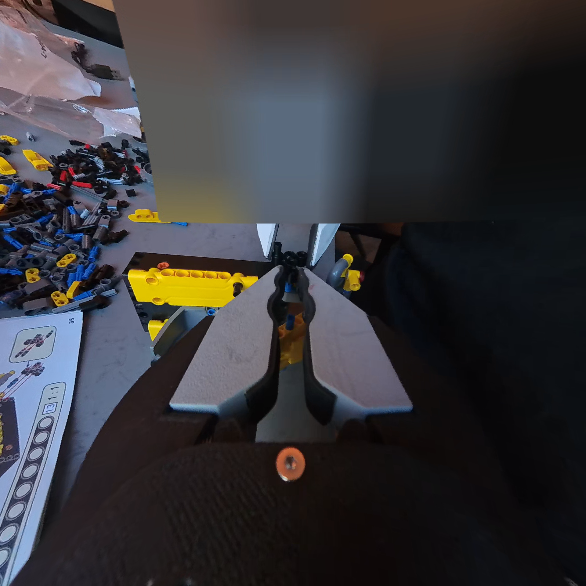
(1) What's the spatial distance between the point at (25, 558) and the point at (446, 238) (inches)? No need to be exact. Format: JSON
Solution: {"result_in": 13}
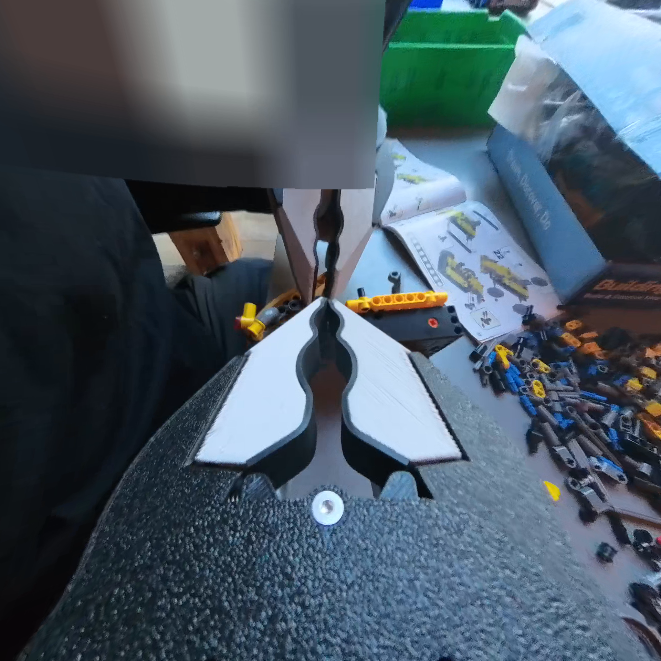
(2) What's the spatial distance between the point at (581, 313) and the point at (390, 327) (inches)? No need to be exact. Format: JSON
Solution: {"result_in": 9}
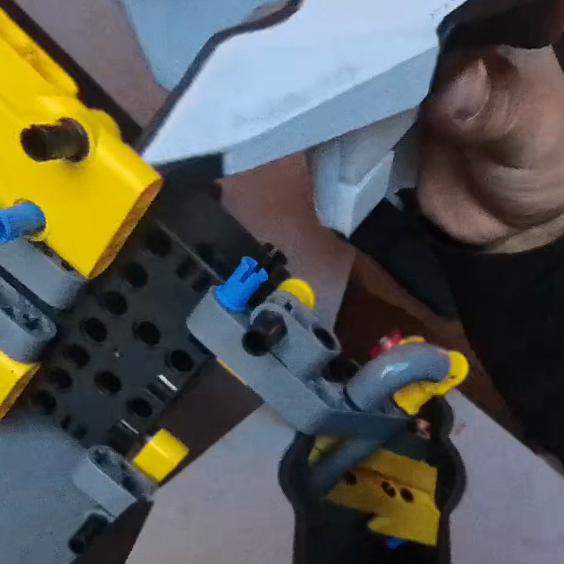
(3) What's the spatial distance between the point at (408, 437) and the point at (104, 291) (inches)? No need to be exact. Format: JSON
Solution: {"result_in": 3}
